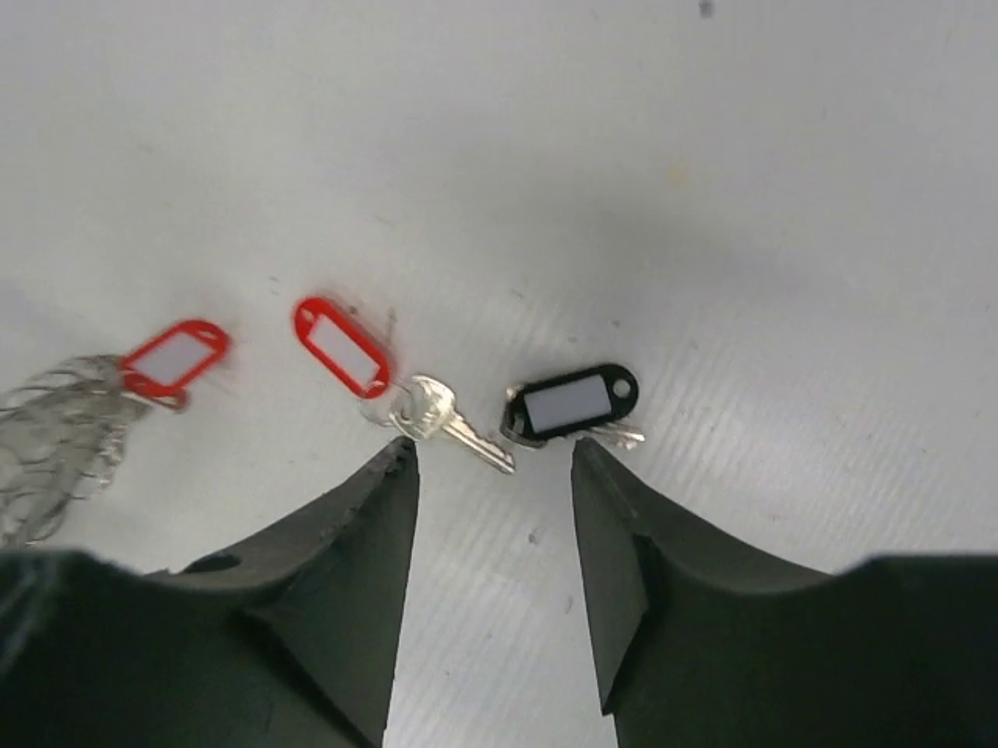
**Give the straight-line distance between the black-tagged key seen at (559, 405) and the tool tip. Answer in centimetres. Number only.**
8.1

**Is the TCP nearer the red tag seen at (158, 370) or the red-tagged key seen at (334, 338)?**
red-tagged key

